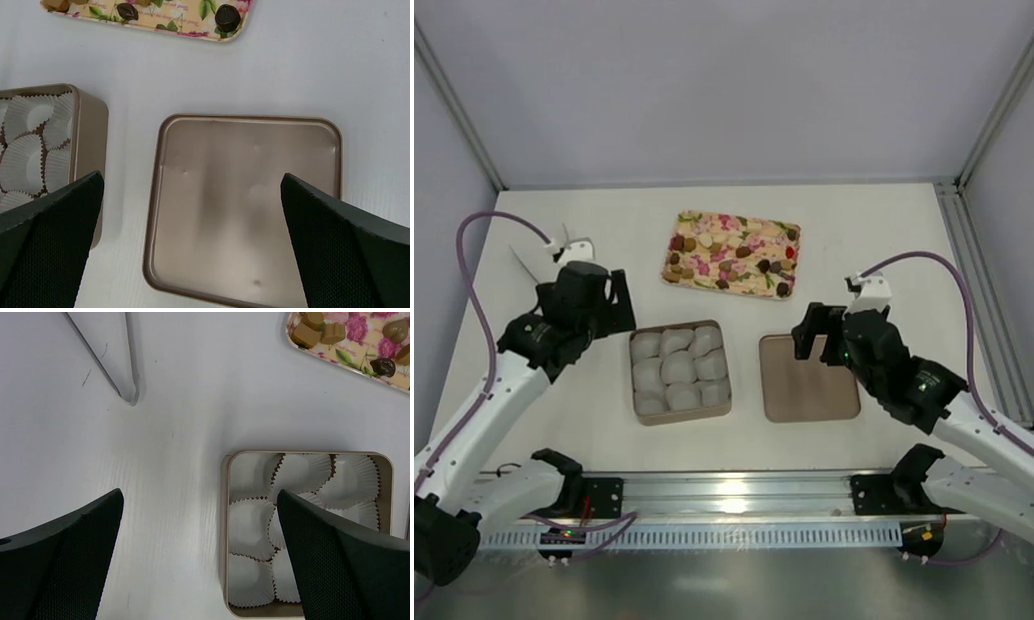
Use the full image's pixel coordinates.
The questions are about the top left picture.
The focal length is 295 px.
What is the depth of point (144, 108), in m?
0.345
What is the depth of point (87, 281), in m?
0.328
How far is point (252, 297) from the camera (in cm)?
27.7
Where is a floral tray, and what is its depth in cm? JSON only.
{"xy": [165, 20], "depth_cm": 35.5}
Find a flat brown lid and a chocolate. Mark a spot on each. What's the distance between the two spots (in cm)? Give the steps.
Flat brown lid: at (248, 214), depth ≈ 29.1 cm
Chocolate: at (227, 17), depth ≈ 31.9 cm
Offset across the image ≈ 20.8 cm
Depth offset = 31.9 - 29.1 = 2.8 cm
Total distance = sqrt(offset across the image^2 + depth offset^2) = sqrt(20.8^2 + 2.8^2) = 21.0 cm
